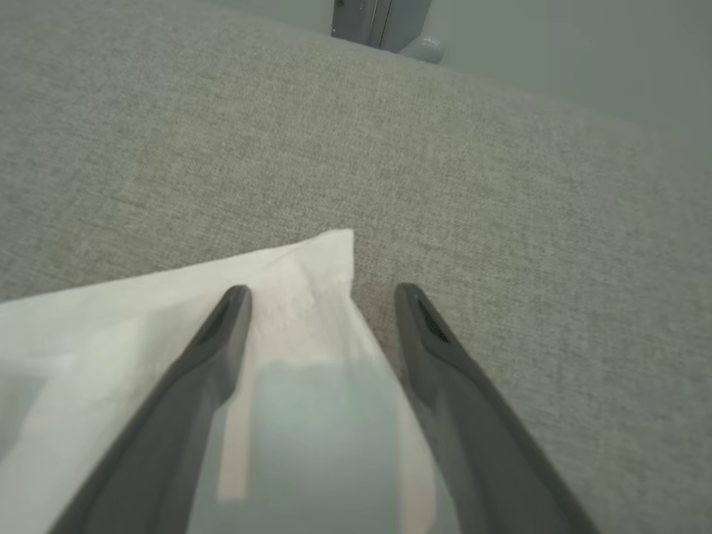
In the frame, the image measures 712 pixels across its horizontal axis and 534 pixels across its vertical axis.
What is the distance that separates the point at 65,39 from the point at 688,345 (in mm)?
245

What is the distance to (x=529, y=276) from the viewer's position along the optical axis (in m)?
0.123

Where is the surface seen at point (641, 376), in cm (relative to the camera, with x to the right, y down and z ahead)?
(8.6, 3.3, 12.0)

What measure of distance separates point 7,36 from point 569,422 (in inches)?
9.19

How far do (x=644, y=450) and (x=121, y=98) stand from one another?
7.75 inches

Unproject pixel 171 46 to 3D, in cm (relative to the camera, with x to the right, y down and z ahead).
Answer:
(-7.1, -8.6, 13.2)

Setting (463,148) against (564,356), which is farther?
(463,148)

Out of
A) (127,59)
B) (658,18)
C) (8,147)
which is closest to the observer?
(8,147)

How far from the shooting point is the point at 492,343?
11.3 cm

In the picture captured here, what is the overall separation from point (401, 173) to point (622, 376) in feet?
0.300

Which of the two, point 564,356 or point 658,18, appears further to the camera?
point 658,18

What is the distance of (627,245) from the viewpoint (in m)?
0.134

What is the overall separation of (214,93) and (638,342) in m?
0.163

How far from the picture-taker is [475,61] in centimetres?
45.6

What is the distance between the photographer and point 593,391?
115 mm

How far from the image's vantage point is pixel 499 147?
0.141 metres

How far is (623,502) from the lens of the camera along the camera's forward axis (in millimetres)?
105

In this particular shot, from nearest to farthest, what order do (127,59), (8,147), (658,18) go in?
(8,147) < (127,59) < (658,18)

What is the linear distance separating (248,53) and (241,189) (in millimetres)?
67

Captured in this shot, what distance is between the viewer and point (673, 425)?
0.117 m

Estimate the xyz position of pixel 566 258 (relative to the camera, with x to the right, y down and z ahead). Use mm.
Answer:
(67, -3, 127)

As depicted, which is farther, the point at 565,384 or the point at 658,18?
the point at 658,18

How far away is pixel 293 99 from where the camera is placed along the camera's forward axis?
0.131 m
